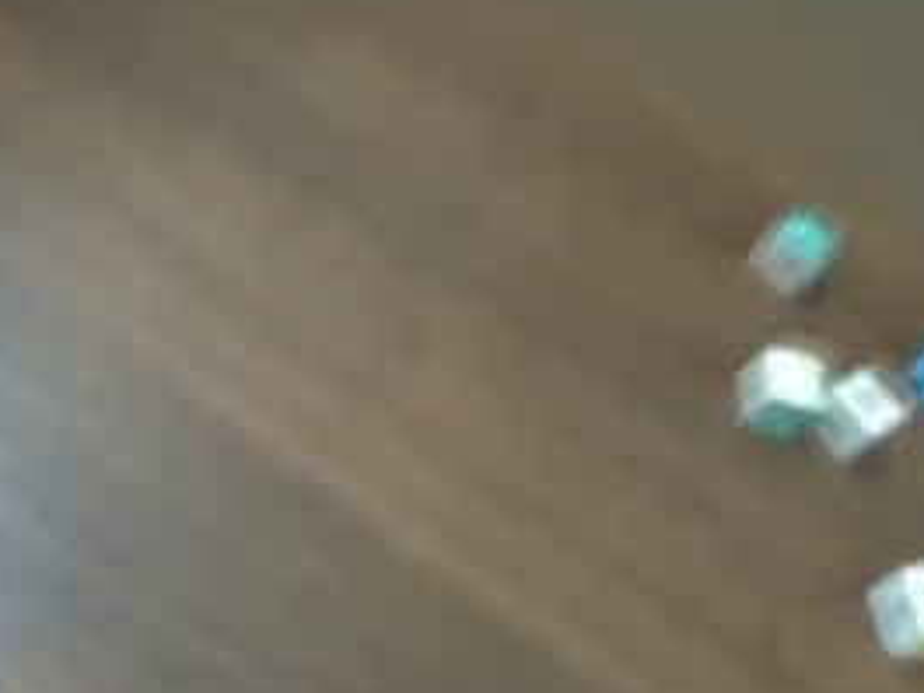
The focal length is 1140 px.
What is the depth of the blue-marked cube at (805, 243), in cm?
62.2
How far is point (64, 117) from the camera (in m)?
0.513
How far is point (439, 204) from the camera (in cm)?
56.9
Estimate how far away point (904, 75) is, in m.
0.672
